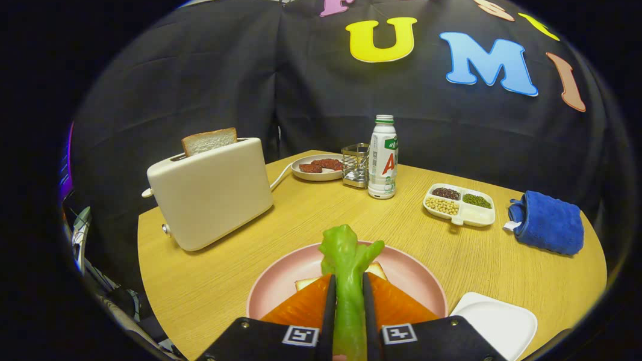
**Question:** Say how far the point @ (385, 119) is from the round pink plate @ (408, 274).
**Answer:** 323 millimetres

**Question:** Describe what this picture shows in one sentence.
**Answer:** A gripper with orange fingers holds a green leafy item over a pink plate on a light wooden table set with a toaster, a bottle, dishes of food and a blue cloth, in front of a black curtain with colourful letters.

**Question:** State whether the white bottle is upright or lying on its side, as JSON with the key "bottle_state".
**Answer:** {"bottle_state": "upright"}

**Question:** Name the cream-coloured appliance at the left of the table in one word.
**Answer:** Toaster

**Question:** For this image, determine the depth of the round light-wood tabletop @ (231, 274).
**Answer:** 224 millimetres

